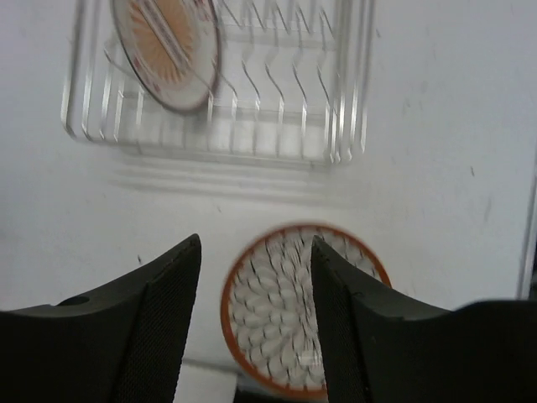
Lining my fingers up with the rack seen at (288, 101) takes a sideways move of 0.030 m right.
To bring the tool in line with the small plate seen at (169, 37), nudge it left.
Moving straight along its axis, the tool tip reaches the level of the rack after 0.306 m.
